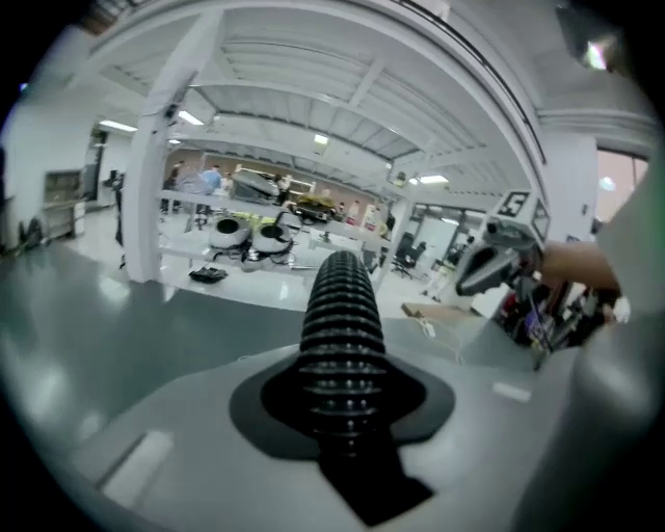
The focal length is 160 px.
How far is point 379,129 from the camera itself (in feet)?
3.167

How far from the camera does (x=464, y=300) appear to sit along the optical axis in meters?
2.739

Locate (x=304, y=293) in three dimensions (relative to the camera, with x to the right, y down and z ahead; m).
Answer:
(-0.368, 0.319, 1.731)

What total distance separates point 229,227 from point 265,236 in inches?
12.54

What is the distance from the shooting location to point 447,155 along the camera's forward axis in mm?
2227

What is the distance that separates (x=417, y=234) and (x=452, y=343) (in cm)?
469.0

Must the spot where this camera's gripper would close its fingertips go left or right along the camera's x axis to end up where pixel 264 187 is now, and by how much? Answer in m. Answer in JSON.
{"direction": "left", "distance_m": 0.604}

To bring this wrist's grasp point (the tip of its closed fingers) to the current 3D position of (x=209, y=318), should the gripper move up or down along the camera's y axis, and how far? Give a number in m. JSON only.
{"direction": "down", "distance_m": 0.305}

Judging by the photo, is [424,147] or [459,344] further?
[459,344]

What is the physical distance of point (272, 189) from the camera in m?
1.206

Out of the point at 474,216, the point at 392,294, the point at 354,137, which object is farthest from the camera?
the point at 474,216

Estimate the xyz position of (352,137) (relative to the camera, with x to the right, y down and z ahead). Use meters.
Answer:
(0.144, -1.224, 1.253)

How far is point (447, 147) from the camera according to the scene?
6.631 feet

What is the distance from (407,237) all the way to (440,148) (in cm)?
326.4

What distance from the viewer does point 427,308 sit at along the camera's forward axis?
227.4 centimetres

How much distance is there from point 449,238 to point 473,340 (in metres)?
3.495

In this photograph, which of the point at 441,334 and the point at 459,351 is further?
the point at 441,334

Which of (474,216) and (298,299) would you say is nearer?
(298,299)

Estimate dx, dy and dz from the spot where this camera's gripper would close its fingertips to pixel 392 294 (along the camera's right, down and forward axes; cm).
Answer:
(104.1, 50.9, 278.5)

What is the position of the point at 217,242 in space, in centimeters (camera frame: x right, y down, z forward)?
(-86.5, -16.4, 96.5)

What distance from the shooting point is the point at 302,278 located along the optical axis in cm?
208.6

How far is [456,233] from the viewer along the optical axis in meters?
3.916

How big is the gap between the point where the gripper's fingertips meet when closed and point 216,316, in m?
1.188

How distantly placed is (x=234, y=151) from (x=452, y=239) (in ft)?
17.108

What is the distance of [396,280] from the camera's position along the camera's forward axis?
12.457 feet

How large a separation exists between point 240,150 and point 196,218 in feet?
8.262

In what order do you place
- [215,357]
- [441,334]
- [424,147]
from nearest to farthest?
1. [215,357]
2. [424,147]
3. [441,334]
